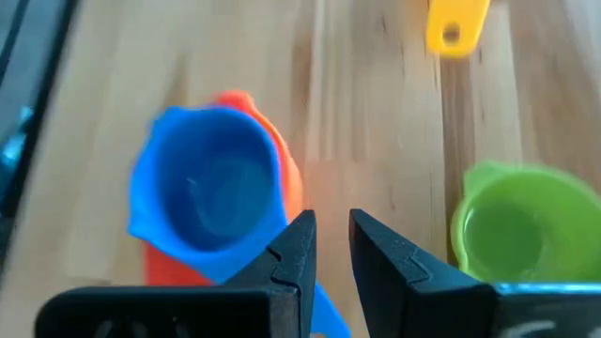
Question: is pixel (192, 122) nearer to camera compared to pixel (242, 37)
Answer: Yes.

Question: How far away from the viewer does pixel (576, 115) sit in cm?
Answer: ~18.0 centimeters.

Question: I'd like the distance from the camera to pixel (389, 28). Measure in cm.
Answer: ~21.8 centimeters.

Question: Identify the one closer to the camera: pixel (86, 161) or pixel (451, 263).
Answer: Pixel (451, 263).

Question: What's the distance from my viewpoint to pixel (24, 101) in cm?
Answer: ~26.9 centimeters.

